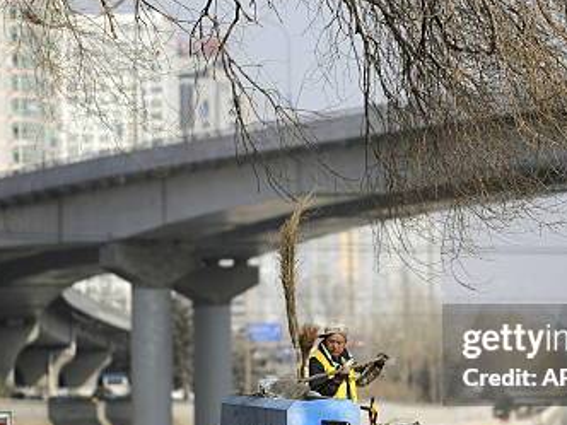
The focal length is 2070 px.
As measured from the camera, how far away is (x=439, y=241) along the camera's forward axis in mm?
14620

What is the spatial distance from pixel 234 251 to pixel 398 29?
60032 mm

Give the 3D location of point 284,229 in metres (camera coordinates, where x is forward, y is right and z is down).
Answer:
(21.26, 0.01, 0.18)

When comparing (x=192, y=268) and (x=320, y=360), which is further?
(x=192, y=268)

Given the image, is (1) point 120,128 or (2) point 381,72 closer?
(2) point 381,72

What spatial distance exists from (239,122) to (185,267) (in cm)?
5325

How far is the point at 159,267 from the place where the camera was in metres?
66.5

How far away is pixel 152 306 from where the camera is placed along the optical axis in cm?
6846

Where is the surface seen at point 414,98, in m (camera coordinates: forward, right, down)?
(13.81, 0.87, -0.76)

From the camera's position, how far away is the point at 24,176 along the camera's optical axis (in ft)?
221

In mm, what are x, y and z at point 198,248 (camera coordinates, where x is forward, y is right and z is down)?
(69365, -2827, 1201)

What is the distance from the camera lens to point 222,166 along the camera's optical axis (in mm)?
58720

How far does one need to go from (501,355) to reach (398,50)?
45.9ft

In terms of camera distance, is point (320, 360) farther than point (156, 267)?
No

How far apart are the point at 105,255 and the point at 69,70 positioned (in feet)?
162

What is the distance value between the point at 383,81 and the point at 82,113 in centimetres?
387

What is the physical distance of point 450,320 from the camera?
27808 millimetres

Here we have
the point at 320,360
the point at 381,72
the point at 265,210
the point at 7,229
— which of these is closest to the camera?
the point at 381,72

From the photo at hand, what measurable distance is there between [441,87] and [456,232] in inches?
48.3

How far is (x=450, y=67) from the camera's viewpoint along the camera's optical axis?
13285 millimetres

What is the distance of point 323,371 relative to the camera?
1697cm

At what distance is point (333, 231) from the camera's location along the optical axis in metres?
68.5

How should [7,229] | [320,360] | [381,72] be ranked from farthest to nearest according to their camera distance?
[7,229] > [320,360] > [381,72]
